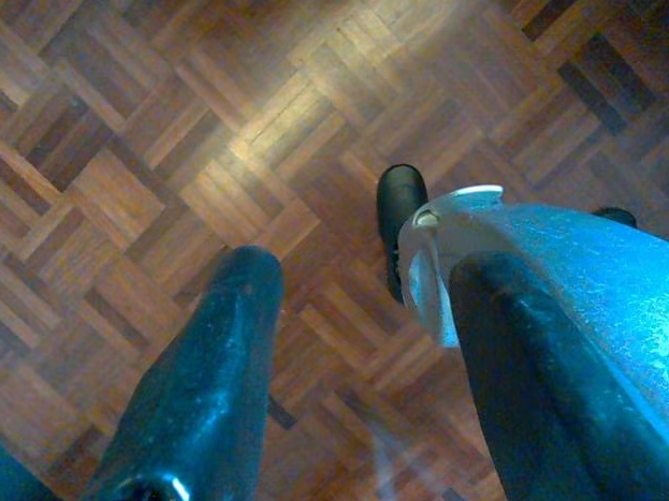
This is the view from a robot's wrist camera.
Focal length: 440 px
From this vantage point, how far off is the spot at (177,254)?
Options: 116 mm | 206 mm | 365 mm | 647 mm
647 mm
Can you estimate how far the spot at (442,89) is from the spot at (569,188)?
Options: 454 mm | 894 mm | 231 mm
231 mm
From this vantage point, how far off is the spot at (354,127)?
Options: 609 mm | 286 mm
609 mm
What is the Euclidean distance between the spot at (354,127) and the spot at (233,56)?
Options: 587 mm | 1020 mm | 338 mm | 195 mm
195 mm
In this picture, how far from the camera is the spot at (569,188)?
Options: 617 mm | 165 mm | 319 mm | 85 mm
617 mm
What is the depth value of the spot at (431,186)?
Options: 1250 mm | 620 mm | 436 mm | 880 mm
620 mm
